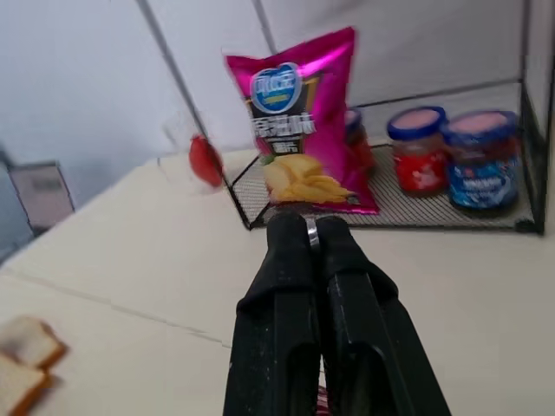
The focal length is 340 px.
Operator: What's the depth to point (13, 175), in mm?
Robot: 1129
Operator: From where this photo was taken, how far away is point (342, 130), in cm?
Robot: 34.5
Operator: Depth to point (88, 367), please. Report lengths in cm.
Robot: 33.1
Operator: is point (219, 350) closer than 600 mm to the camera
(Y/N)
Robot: Y.
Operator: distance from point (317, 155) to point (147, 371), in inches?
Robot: 10.2
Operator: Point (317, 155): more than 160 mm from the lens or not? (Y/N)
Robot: Y.
